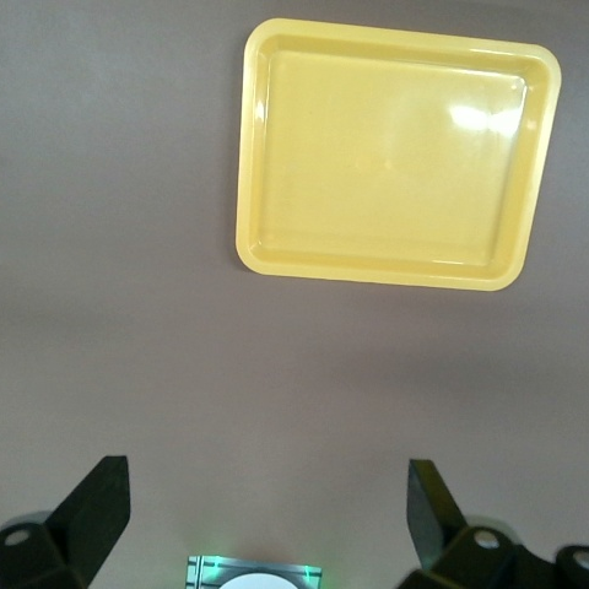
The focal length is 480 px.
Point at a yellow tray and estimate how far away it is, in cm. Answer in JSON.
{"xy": [394, 276], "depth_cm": 55.4}
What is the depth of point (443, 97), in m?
0.523
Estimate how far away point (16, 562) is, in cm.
9.8
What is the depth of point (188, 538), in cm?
66.9
